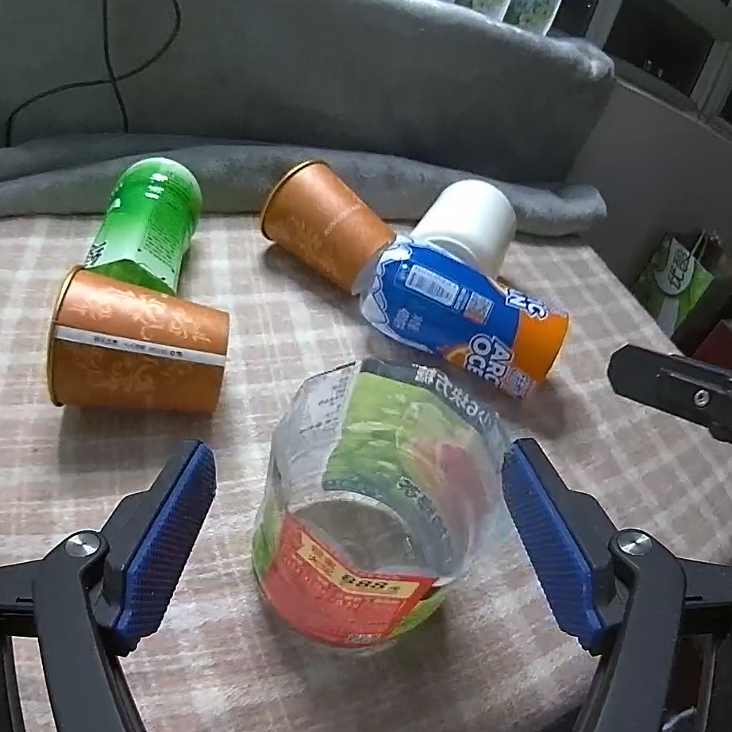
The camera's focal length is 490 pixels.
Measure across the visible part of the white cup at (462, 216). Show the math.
Real span ≈ 6.5 cm
Edge pixels: (434, 203), (511, 240)
Apparent span = √((511 − 434)² + (240 − 203)²) = 85 px
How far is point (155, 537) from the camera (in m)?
0.078
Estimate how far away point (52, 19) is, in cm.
25.9
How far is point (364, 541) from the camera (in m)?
0.122
